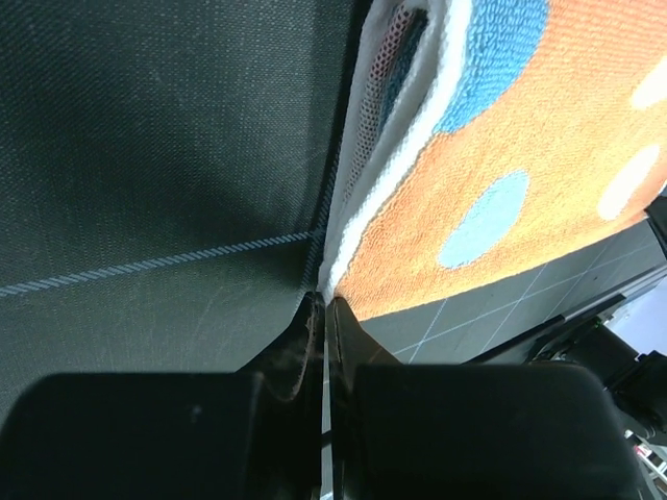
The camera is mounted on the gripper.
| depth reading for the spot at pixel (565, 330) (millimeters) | 461 |
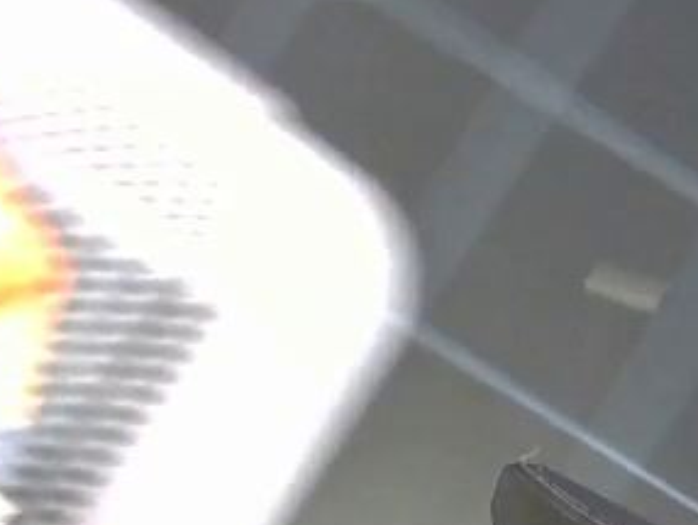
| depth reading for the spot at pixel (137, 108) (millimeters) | 299 |
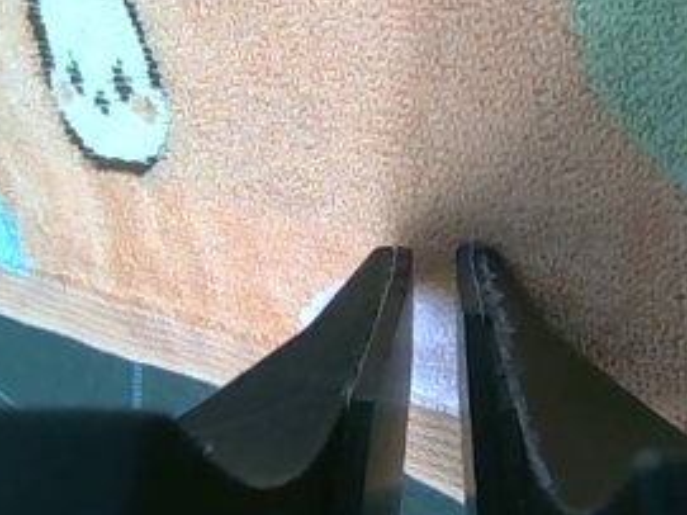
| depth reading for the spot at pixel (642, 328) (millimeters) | 127 |
